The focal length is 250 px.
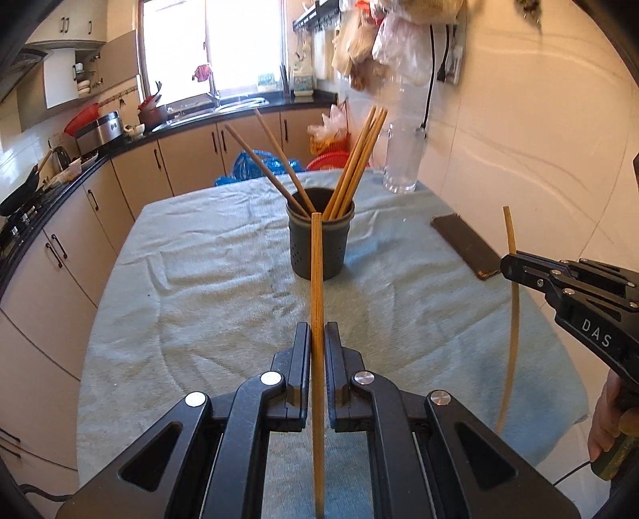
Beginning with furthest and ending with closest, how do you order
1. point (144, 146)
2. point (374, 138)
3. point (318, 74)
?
point (318, 74) > point (144, 146) > point (374, 138)

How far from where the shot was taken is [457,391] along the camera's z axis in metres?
0.209

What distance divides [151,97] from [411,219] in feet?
5.907

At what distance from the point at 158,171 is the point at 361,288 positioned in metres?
1.451

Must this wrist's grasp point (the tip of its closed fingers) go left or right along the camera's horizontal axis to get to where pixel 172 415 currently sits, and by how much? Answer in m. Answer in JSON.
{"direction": "left", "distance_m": 0.040}

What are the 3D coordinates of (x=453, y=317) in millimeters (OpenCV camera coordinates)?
(177, 68, 281)

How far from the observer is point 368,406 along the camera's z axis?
6.4 centimetres

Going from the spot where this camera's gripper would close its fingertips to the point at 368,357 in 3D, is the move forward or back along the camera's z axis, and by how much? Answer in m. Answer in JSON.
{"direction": "forward", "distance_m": 0.118}

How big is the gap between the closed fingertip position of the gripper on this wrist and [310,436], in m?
0.136

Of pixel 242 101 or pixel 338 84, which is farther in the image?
pixel 242 101

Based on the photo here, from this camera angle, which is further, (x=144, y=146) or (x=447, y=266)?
(x=144, y=146)

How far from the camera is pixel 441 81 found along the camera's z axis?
468 millimetres

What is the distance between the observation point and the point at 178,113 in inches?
53.60

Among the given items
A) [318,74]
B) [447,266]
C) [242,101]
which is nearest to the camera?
[447,266]

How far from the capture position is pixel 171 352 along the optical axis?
0.241m

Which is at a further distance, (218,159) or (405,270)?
(218,159)

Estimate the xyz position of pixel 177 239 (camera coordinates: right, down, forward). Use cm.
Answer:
(-25.6, -4.8, 39.5)

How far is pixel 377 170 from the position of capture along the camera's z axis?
1.934ft

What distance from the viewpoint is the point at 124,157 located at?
3.341ft

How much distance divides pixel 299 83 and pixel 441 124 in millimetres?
1315

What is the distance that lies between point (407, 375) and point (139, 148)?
1.603 metres

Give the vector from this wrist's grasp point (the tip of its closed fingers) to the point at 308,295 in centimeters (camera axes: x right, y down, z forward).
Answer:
(-1.2, 0.3, 18.0)

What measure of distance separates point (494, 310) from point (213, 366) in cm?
37.5

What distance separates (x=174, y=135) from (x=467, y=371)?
5.090 feet

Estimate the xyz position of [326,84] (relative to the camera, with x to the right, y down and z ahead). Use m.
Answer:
(0.059, -1.163, 1.268)

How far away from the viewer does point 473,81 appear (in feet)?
1.245

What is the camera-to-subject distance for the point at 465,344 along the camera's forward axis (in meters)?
0.250
